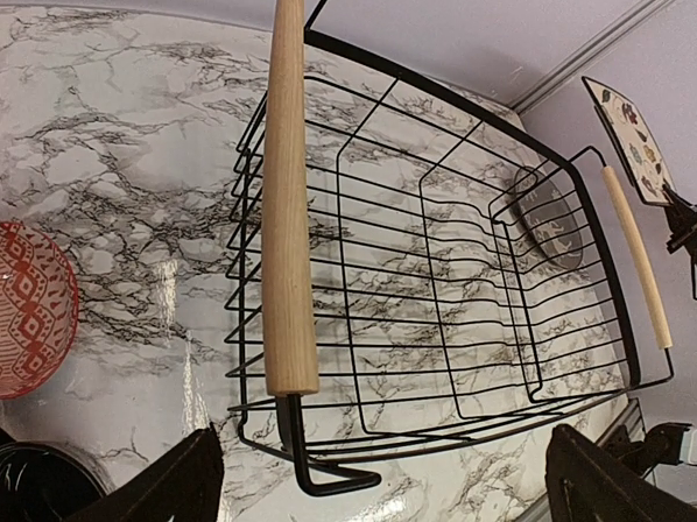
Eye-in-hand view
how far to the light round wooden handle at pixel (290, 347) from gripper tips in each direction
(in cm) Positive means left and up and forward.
[3.0, 0.7, 3.6]
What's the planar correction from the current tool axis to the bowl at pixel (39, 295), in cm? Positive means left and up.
[25.2, -3.2]
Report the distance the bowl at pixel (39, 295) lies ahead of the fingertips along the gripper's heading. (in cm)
11.7
